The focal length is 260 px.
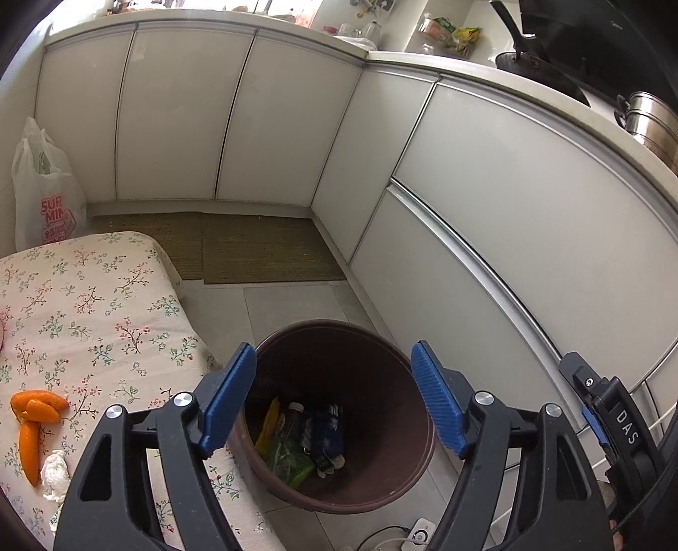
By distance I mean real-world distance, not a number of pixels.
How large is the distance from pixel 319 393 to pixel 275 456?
152 mm

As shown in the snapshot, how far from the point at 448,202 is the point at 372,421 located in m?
0.458

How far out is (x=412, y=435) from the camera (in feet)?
1.015

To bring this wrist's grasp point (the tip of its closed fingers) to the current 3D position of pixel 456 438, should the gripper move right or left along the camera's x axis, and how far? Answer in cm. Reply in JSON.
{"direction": "right", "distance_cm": 3.9}

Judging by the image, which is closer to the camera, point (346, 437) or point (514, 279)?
point (514, 279)

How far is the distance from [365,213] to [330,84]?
49.4 centimetres

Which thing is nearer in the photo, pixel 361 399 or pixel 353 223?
pixel 361 399

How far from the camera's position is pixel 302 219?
3.708 ft

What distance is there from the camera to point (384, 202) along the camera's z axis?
676 millimetres

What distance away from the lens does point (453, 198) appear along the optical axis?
0.486 metres

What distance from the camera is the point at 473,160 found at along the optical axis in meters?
0.431

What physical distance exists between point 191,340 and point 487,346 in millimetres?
496

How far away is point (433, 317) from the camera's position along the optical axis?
54.6 centimetres

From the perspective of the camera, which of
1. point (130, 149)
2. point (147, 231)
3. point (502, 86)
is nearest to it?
point (502, 86)

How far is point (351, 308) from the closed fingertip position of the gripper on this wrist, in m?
0.706

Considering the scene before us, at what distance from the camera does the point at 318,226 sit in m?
1.107

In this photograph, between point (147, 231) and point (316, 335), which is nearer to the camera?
point (316, 335)

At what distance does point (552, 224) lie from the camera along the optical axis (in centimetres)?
30.9

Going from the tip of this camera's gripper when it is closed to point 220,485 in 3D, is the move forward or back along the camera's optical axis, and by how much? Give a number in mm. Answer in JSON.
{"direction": "forward", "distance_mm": 53}

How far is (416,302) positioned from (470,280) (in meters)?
0.160

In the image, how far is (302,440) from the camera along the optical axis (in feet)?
1.468

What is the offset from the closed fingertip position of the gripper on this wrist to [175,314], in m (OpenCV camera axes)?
(-0.222, 0.013, 0.187)

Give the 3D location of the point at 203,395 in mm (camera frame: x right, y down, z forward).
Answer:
(-45, 39, 75)

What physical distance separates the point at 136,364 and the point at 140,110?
0.781m

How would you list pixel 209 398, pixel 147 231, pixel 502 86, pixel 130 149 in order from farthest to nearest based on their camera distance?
pixel 147 231, pixel 130 149, pixel 502 86, pixel 209 398

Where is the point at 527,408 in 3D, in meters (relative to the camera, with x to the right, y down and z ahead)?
(0.347, 0.229, 0.331)

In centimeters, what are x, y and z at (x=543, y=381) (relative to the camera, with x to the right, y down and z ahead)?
(35.6, 17.1, 31.4)
